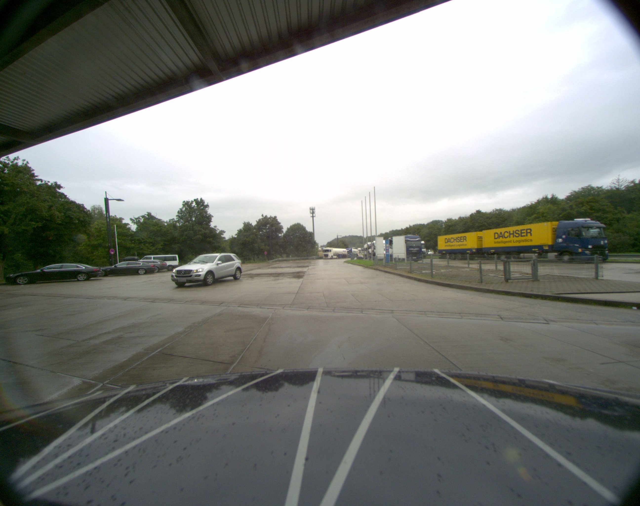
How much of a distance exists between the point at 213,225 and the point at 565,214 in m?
64.2

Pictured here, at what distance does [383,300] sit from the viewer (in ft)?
25.2

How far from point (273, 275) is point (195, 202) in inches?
1365

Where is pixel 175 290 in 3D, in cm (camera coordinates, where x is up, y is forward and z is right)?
(-177, 1121, -725)

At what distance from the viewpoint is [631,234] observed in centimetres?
3055

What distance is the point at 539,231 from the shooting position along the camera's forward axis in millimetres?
22697

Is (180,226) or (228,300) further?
(180,226)

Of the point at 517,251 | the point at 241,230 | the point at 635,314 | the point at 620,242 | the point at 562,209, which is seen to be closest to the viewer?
the point at 635,314

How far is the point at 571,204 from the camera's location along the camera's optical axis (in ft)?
114

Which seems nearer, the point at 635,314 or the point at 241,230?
the point at 635,314

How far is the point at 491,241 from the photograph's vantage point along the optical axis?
28.2m

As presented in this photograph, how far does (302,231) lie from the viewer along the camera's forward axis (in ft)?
211

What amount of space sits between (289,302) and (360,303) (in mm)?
2419

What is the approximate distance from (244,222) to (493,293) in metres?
55.2

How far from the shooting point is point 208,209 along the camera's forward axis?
142ft

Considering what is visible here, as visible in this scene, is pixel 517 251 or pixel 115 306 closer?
pixel 115 306

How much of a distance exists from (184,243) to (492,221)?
6296cm

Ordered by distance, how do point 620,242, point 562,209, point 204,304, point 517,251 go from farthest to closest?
point 562,209, point 620,242, point 517,251, point 204,304

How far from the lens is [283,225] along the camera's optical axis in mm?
63427

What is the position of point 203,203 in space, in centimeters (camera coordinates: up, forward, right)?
(1024, 4418, -2323)

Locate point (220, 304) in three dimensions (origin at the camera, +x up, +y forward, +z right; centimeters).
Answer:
(-168, 772, -345)

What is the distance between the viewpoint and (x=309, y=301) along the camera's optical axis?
7800 mm

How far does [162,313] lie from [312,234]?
60.3 meters
